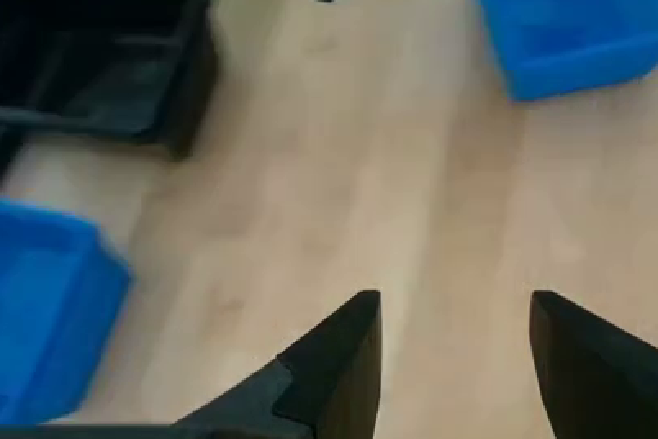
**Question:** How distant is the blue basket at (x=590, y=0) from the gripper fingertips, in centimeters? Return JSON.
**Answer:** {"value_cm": 32.8}

